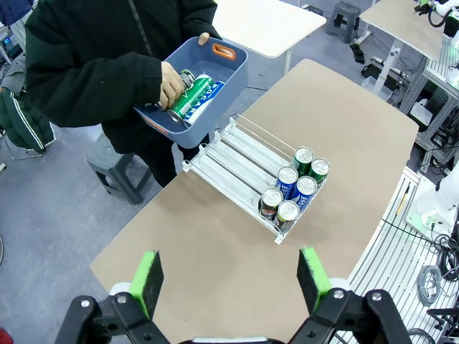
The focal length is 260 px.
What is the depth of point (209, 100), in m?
0.569
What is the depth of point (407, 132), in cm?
85.3
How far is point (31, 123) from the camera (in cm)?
159.6
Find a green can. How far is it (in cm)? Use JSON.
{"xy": [187, 100], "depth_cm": 58.3}
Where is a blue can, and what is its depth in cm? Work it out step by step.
Pixel: (287, 175)
Opposite edges: (277, 179), (294, 185)
Span in pixels = sqrt((294 - 277)^2 + (185 - 179)^2) = 18 px
Actual span ≈ 4.4 cm
Distance = focal length * actual span / span in pixels = 260 * 4.4 / 18 = 63.6 cm
